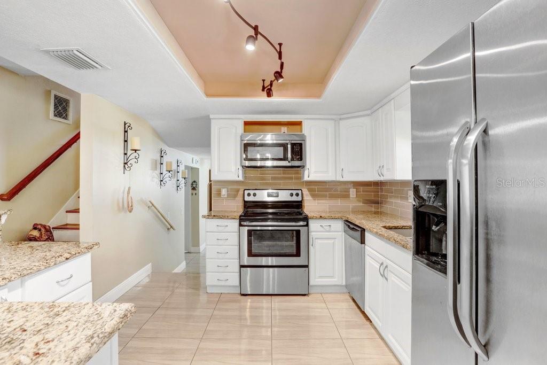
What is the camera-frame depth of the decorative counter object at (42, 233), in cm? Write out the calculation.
Edges: (27, 236), (53, 236)
Physical span across the line of sight ≈ 25.4 cm
Span in the image = 53 - 27 = 26 px
Focal length ≈ 280 px
Distance = focal length * physical span / span in the image = 280 * 25.4 / 26 = 273.5 cm
